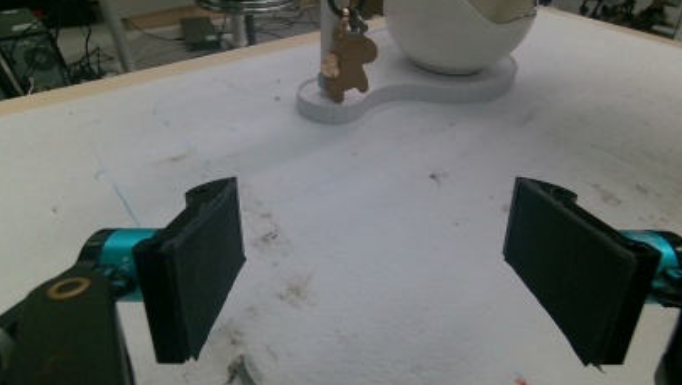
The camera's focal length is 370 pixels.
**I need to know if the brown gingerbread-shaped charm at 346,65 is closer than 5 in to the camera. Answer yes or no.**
No.

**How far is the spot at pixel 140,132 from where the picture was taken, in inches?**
Somewhere near 10.7 in.

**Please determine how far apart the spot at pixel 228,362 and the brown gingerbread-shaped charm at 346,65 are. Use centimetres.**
21.0 cm

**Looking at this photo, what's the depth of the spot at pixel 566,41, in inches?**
19.7 in, roughly.

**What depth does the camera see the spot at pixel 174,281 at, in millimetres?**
Depth: 69 mm.

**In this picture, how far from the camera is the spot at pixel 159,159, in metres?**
The depth is 0.249 m.

